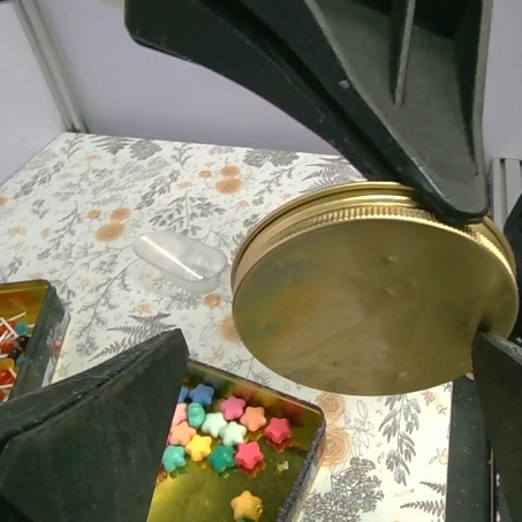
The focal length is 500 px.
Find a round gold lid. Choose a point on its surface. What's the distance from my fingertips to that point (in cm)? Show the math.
Where the fingertips would meet: at (324, 344), depth ≈ 14.9 cm
Round gold lid: at (368, 285), depth ≈ 12.7 cm
Forward = object depth − fingertip depth = 12.7 − 14.9 = -2.2 cm
Right of the fingertips ≈ 1.1 cm
Down from the fingertips ≈ -1.8 cm
Straight-line distance = √(forward² + right² + down²) = √((-2.2)² + 1.1² + (-1.8)²) = 3.0 cm
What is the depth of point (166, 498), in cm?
41.6
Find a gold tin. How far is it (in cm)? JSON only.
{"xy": [191, 515], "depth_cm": 40.6}
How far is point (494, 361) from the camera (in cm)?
12.7
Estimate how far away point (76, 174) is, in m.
0.781
